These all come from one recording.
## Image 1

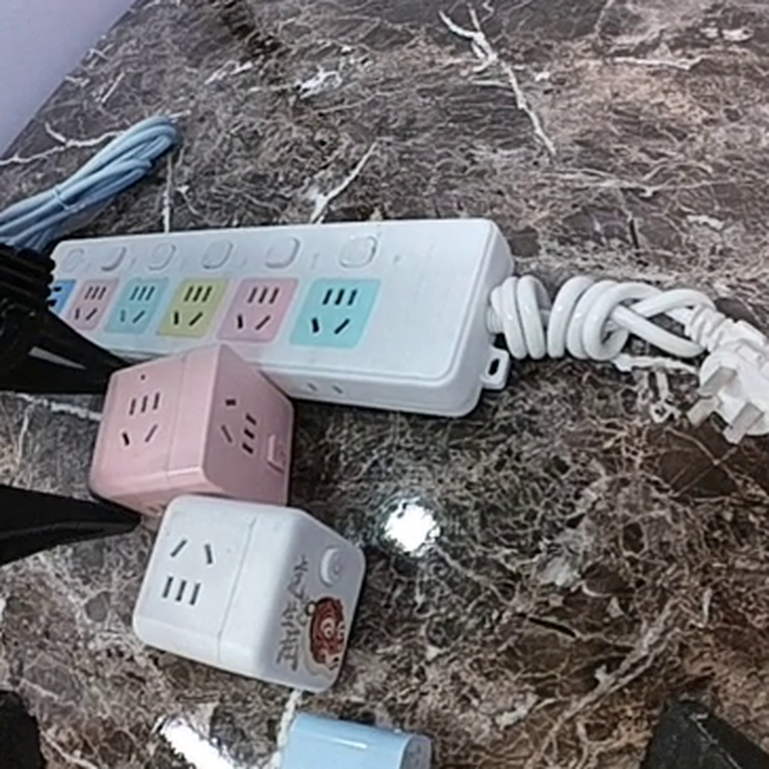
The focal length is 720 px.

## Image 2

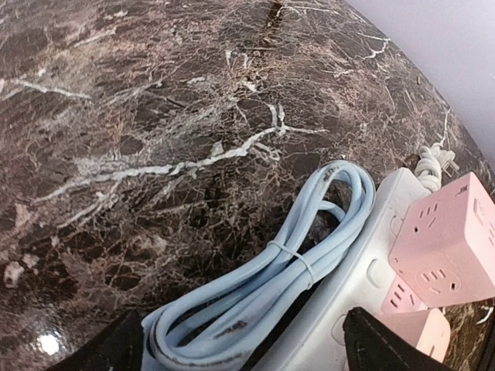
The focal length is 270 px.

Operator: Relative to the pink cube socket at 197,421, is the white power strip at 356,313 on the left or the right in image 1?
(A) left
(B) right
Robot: B
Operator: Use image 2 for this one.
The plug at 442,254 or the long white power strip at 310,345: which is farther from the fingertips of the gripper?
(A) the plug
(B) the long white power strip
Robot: A
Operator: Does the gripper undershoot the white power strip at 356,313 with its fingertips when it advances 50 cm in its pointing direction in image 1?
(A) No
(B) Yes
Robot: A
